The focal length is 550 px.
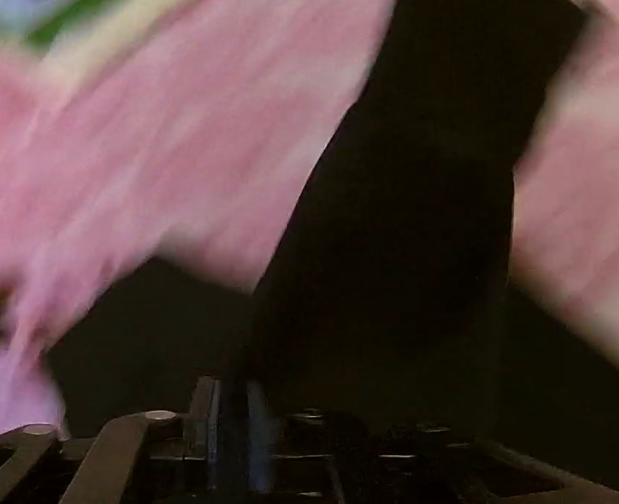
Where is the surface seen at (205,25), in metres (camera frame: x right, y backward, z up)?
(-0.068, -0.354, 0.157)

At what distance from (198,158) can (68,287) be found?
3.73 inches

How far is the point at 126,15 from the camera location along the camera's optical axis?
0.39 metres

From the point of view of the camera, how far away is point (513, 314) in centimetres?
19.8

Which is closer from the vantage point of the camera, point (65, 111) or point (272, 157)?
point (272, 157)

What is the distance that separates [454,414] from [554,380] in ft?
0.16

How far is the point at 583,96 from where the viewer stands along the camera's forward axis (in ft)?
0.80

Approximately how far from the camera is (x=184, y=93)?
0.32 meters

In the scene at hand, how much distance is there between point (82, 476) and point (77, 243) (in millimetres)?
221

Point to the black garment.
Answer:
(435, 157)

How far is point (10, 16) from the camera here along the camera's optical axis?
16.15 inches

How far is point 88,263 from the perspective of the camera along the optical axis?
261mm

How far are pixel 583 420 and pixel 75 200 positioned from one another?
0.888 ft

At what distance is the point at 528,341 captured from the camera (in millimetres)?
191

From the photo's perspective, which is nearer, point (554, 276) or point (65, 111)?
point (554, 276)

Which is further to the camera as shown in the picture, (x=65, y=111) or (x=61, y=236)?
(x=65, y=111)

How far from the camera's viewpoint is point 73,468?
0.252 ft

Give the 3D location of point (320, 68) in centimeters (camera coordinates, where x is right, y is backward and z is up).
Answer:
(0.8, -30.1, 10.3)
